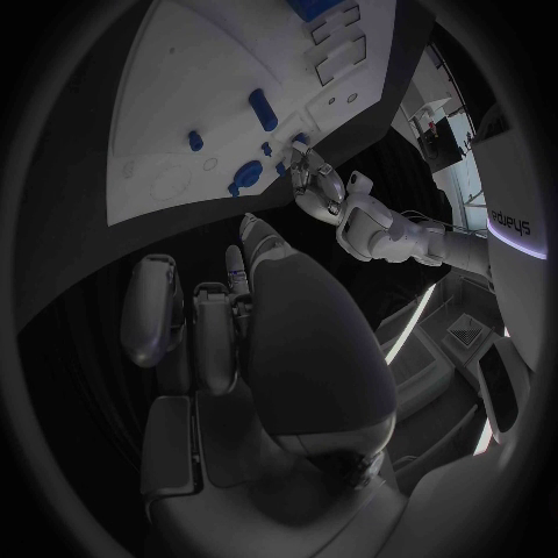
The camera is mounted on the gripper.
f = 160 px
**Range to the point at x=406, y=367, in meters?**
1.554 meters

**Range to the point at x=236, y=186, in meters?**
0.293 meters

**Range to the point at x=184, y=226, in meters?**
0.326 meters

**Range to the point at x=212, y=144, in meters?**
0.155 meters

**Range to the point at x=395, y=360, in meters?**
1.691 meters

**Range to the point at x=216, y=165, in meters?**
0.213 meters

